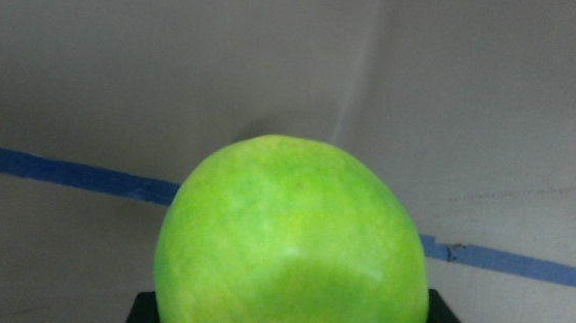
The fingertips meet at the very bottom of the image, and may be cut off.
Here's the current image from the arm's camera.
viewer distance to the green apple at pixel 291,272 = 0.110 metres
